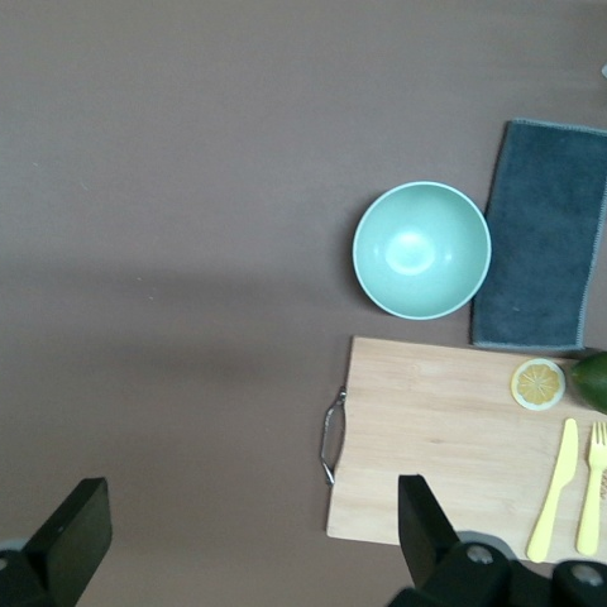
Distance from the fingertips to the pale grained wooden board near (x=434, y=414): 42 cm.
